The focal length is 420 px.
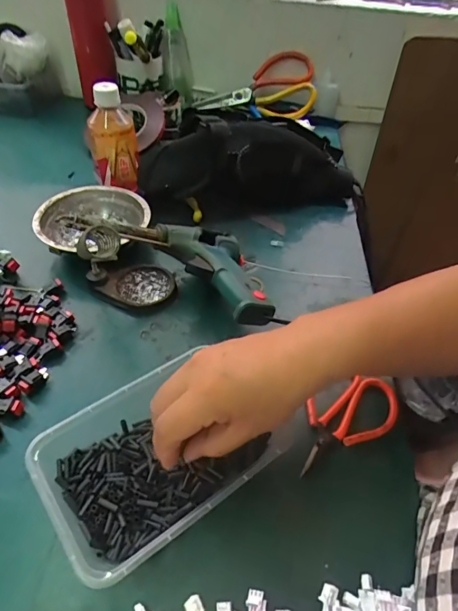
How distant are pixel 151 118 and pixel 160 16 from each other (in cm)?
18.1

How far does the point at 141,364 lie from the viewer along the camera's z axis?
392 millimetres

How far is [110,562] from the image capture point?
0.266 m

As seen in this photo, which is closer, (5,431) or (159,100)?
(5,431)

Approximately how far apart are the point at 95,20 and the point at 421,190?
63.1 centimetres

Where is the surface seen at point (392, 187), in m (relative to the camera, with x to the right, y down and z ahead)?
(0.306, -0.221, 0.786)

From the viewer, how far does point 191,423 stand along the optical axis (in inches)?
9.91

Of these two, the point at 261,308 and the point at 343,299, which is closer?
the point at 261,308

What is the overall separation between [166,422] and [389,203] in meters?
0.719

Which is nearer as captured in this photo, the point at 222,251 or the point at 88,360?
the point at 88,360

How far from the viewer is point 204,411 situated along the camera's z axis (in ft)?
0.819

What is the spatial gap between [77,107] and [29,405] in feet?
2.026

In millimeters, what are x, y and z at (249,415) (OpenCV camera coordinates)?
(13, 70, 266)

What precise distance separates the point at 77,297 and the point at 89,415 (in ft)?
0.546

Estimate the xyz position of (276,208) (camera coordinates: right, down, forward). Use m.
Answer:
(0.064, -0.131, 0.567)

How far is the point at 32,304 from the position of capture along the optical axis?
0.419m

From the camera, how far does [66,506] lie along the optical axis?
0.280m

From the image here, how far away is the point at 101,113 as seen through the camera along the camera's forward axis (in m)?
0.516

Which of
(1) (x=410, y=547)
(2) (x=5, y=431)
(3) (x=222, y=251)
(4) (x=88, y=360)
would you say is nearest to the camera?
(1) (x=410, y=547)

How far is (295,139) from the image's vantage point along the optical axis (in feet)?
1.692

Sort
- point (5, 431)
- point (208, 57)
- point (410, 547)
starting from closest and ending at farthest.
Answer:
point (410, 547)
point (5, 431)
point (208, 57)

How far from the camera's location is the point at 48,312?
413 millimetres

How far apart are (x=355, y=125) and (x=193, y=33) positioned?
38.7 centimetres
